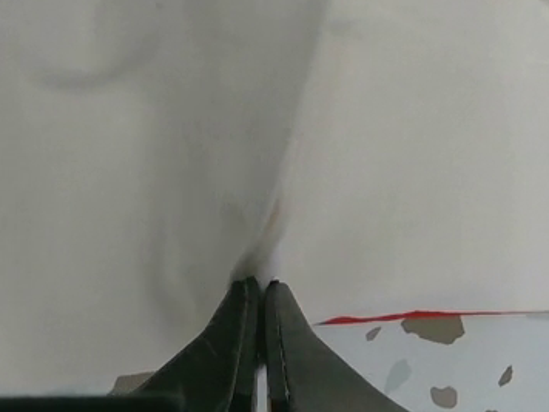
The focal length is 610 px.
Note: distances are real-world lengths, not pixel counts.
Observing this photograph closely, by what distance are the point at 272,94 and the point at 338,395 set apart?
9.9 centimetres

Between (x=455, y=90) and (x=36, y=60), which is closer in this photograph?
(x=36, y=60)

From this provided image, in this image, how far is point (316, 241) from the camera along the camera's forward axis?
18.1 centimetres

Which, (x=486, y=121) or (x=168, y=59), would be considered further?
(x=486, y=121)

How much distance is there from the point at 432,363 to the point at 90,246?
0.13 metres

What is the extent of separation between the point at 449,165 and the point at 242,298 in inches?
3.48

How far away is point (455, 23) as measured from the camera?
17.1 cm

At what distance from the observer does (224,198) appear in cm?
16.9

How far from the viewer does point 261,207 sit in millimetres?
171

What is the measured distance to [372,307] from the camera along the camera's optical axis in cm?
19.7

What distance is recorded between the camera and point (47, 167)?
0.520 ft

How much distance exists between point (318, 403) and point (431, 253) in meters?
0.13

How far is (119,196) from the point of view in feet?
0.54

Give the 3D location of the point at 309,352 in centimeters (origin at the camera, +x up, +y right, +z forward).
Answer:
(-2.4, 0.6, 9.7)

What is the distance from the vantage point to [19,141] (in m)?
0.15

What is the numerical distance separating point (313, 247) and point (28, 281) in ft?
0.27

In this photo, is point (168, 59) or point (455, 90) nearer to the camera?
point (168, 59)

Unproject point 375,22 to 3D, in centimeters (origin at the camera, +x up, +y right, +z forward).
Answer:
(4.9, 2.7, 16.4)

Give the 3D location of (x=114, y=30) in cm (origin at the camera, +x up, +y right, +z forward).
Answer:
(4.3, -3.9, 14.9)

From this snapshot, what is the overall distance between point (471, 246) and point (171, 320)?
99 millimetres

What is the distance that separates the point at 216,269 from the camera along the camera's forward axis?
6.84 inches
